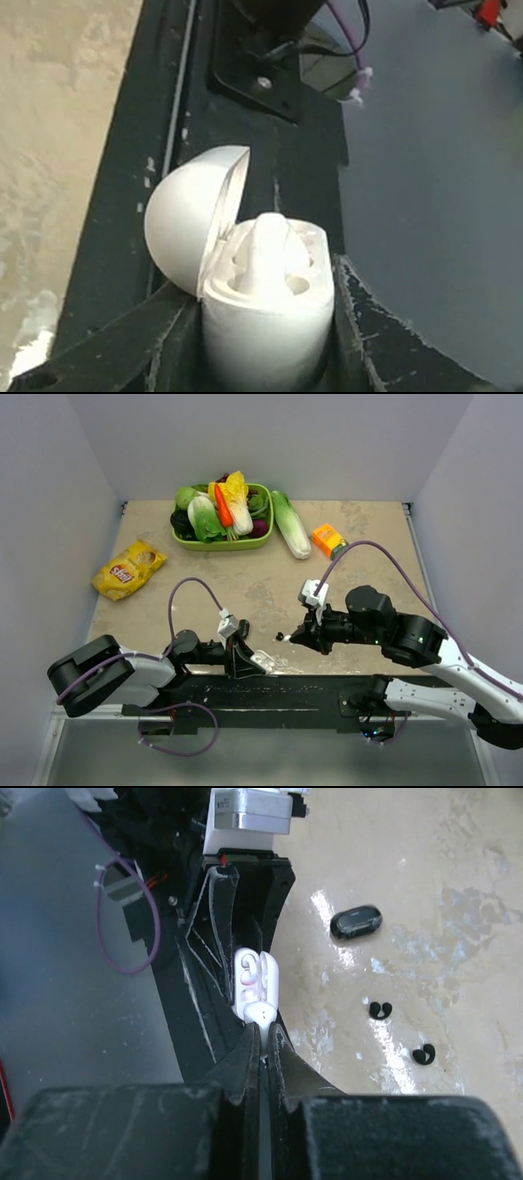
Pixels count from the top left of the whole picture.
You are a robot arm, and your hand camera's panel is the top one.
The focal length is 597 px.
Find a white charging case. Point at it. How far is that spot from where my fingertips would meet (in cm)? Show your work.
Where the fingertips would meet: pixel (272, 266), depth ≈ 14.8 cm
White charging case: pixel (262, 324), depth ≈ 9.8 cm
Forward = object depth − fingertip depth = 9.8 − 14.8 = -5.0 cm
Right of the fingertips ≈ 0.1 cm
Down from the fingertips ≈ 0.1 cm
Straight-line distance = √(forward² + right² + down²) = √((-5.0)² + 0.1² + 0.1²) = 5.0 cm
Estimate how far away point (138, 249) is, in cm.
27.9
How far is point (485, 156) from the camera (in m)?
0.574
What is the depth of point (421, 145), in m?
0.503
